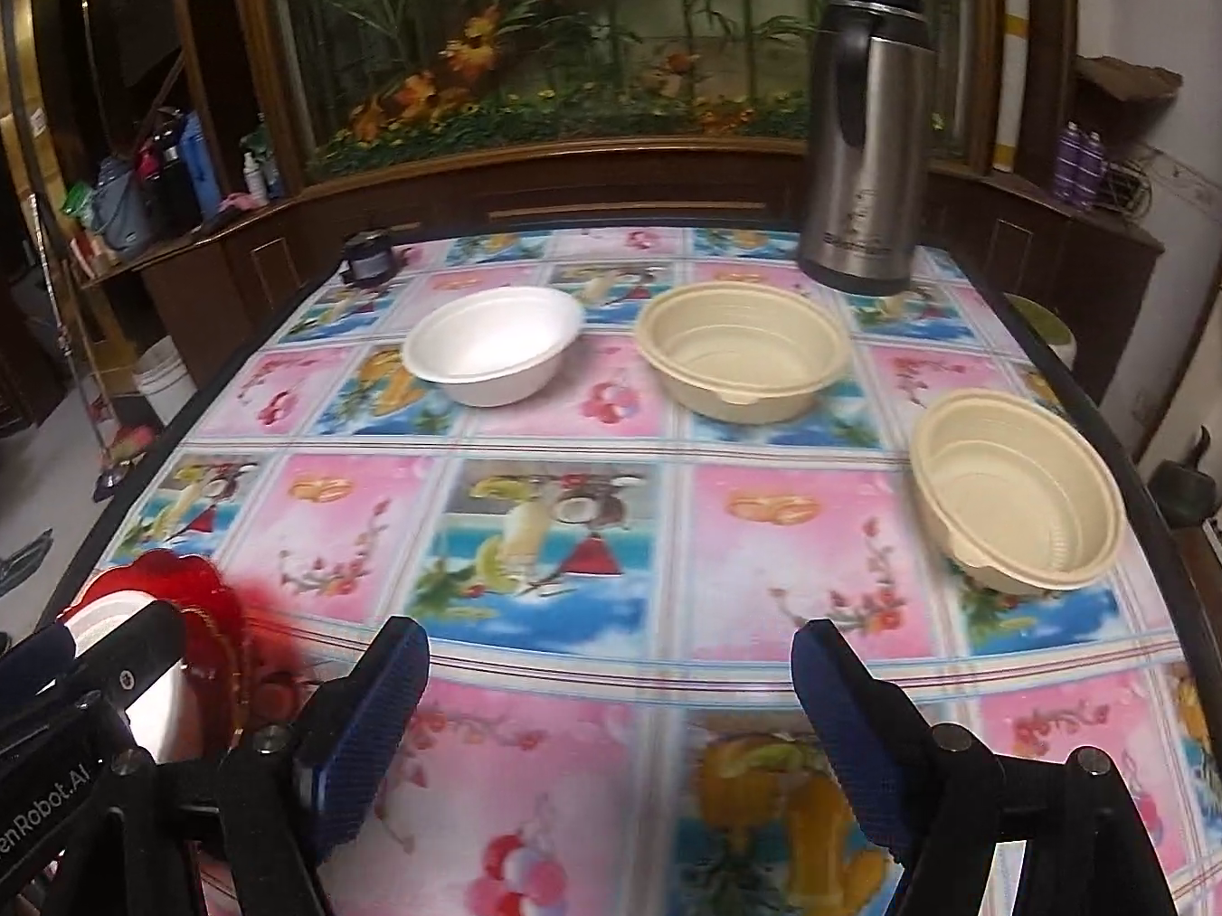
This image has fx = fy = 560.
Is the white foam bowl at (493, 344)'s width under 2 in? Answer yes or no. No
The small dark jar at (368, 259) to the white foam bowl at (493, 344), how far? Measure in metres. 0.266 m
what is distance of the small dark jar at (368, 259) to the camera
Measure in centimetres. 56.3 cm
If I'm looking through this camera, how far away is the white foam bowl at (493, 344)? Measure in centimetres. 43.2 cm
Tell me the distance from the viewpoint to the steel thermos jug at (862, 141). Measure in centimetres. 37.1 cm
